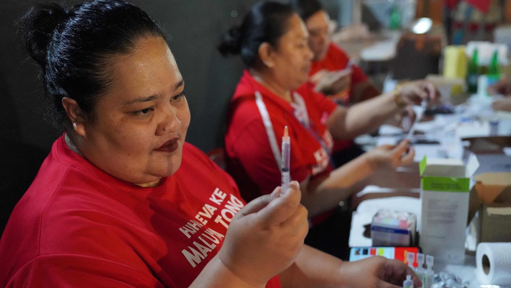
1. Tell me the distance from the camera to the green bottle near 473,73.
About 9.7ft
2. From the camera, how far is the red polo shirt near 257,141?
About 5.9ft
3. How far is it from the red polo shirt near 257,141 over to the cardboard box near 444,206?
About 1.8ft
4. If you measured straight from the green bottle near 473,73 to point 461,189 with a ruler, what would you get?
About 5.5ft
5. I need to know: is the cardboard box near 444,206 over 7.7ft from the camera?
No
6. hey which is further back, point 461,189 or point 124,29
Point 461,189
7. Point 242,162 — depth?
About 6.0ft
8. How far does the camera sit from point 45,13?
About 4.2ft
